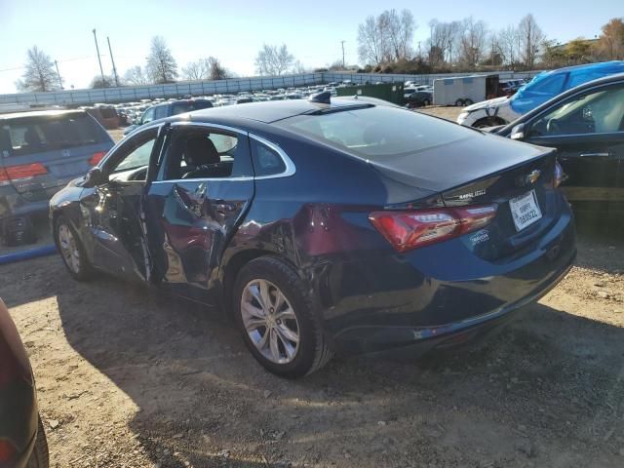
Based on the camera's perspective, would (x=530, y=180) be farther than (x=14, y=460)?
Yes

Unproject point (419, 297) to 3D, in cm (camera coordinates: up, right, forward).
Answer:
(-29, 49, 236)

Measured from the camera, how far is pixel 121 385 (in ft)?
10.6

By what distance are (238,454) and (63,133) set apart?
613 cm

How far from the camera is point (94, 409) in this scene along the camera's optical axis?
298cm

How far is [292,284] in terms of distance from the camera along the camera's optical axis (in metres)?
2.72

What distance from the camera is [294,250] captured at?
2682 mm

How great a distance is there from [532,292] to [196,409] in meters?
1.92

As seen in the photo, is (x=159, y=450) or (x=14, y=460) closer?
(x=14, y=460)

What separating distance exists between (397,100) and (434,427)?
3595cm

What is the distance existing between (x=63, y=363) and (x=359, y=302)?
2.30 meters

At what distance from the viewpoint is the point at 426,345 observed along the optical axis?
2412 millimetres

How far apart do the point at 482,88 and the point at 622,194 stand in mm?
31765

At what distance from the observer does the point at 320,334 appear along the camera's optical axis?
8.95ft

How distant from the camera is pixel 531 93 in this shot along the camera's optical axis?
32.4 ft

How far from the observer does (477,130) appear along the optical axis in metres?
3.58

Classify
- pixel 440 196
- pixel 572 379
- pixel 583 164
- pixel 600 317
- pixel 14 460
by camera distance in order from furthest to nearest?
pixel 583 164, pixel 600 317, pixel 572 379, pixel 440 196, pixel 14 460

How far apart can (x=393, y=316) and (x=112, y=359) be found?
214 cm

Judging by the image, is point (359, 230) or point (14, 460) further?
point (359, 230)

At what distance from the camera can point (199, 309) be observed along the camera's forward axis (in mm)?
3561

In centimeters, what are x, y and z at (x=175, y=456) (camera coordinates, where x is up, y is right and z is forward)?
(-109, -66, 252)

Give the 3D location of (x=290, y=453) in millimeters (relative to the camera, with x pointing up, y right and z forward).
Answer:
(-1041, -104, 2447)

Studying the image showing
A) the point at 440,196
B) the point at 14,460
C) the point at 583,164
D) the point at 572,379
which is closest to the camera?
the point at 14,460
